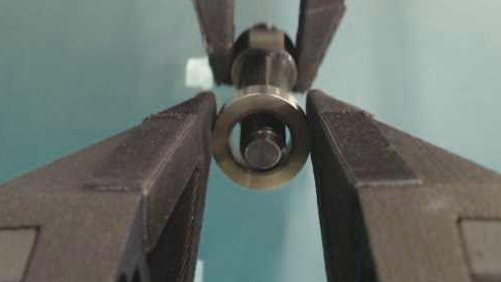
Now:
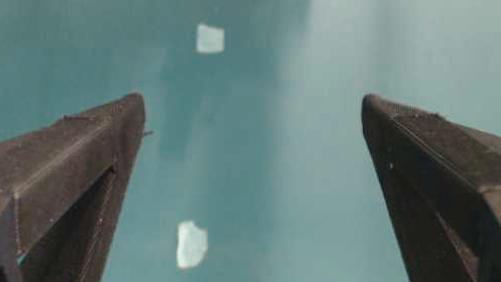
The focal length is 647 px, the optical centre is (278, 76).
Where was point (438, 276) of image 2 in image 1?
on the gripper
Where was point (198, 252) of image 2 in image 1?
out of view
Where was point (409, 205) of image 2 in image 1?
on the gripper
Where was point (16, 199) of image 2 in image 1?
on the gripper
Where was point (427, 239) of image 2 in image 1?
on the gripper
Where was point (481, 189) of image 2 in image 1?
on the gripper
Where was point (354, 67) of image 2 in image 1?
out of view
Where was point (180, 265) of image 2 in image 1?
out of view
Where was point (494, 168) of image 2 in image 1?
on the gripper
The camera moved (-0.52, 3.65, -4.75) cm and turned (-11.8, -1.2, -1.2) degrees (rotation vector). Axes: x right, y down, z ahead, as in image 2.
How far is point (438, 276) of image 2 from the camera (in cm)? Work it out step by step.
In image 1: it moves with the camera, so can't triangulate
Estimated depth ≈ 12.0 cm
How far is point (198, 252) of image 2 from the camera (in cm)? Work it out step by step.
In image 1: out of view, so can't triangulate
Estimated depth ≈ 24.9 cm
